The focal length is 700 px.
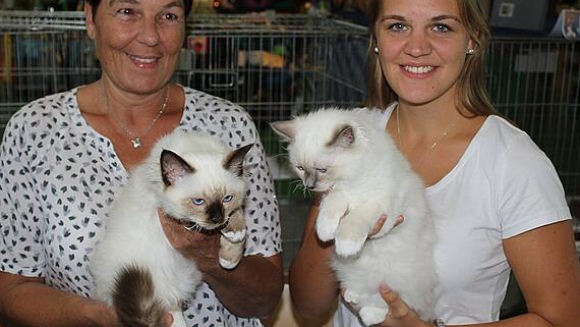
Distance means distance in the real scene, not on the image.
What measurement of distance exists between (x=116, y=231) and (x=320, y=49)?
198cm

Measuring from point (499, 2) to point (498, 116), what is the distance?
1657 millimetres

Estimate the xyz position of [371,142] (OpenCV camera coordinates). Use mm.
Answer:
(168, -44, 1446)

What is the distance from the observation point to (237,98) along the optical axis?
3.19m

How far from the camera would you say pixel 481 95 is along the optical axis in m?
1.46

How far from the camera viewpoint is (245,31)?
2.73 meters

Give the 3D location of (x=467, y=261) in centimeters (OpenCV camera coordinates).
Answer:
(35, 19, 139)

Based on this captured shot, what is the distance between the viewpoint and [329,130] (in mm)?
1473

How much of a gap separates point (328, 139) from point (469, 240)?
34 cm

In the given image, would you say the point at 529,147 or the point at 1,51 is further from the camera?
the point at 1,51

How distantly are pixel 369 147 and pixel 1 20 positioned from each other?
2.02 metres

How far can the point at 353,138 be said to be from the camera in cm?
142

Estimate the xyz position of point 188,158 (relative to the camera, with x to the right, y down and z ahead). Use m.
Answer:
(-0.20, -0.01, 1.36)

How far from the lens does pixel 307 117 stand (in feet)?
5.10

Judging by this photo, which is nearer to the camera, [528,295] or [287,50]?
[528,295]

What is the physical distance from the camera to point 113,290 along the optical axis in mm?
1295

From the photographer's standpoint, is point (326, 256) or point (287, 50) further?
point (287, 50)

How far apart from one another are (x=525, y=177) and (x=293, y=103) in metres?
1.88

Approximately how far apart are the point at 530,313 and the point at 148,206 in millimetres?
763

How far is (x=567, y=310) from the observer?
132 centimetres

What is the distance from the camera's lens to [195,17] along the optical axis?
2994mm
